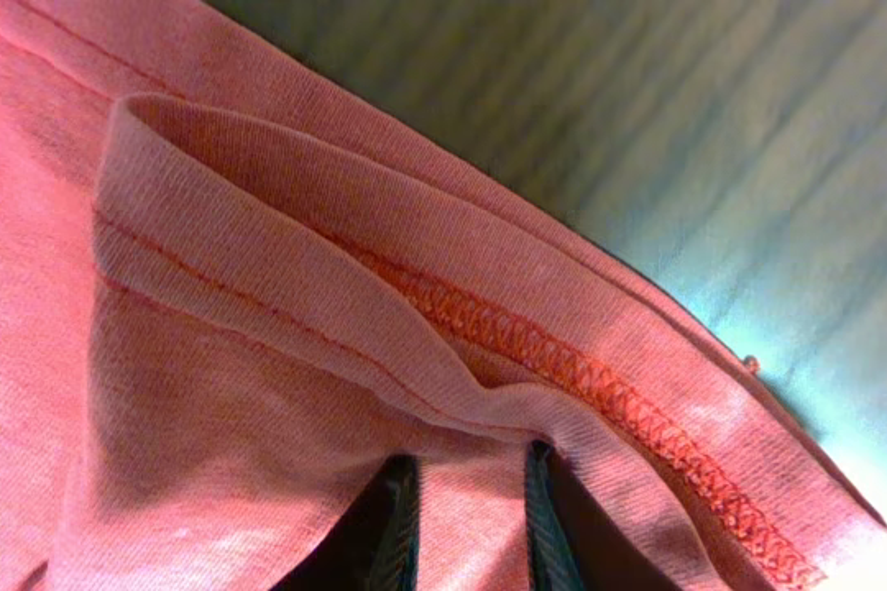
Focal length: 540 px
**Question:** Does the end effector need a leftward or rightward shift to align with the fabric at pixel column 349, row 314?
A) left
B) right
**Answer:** A) left

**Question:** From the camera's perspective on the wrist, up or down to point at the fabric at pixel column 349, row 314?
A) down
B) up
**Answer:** B) up

